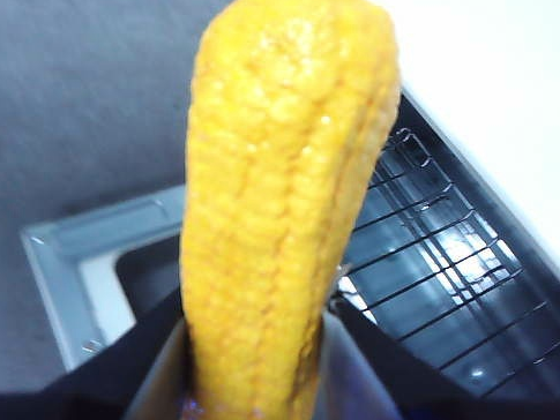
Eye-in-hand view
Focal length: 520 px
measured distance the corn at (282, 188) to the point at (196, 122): 1.9 centimeters
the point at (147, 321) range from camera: 10.6 centimeters
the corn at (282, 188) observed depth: 8.9 centimeters
